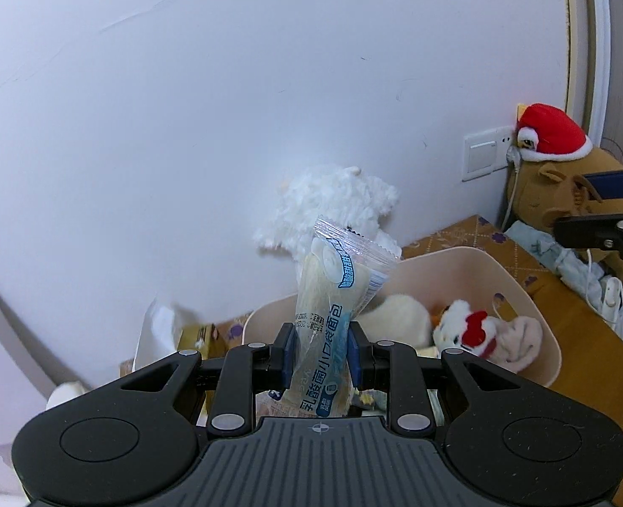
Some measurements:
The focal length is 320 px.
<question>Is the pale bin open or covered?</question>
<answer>The bin is open at the top.</answer>
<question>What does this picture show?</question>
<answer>A black gripper holds a clear plastic packet with blue printing above a pale bin of soft items, with plush toys nearby against a white wall.</answer>
<question>Taking the point at 329,316 as the reference, how far behind it is the table at 584,337 in depth?</question>
<answer>0.184 meters</answer>
<question>how far away is the table at 584,337 from the hat at 550,134</question>
<answer>0.351 meters</answer>
<question>Give me the direct distance from the bin at 508,282 to the point at 329,316.</question>
<answer>0.275 meters</answer>
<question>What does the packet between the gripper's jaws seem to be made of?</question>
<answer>It seems to be made of thin, clear plastic.</answer>
<question>Distance of pixel 111,397 from the lens?</question>
<answer>0.061 meters</answer>
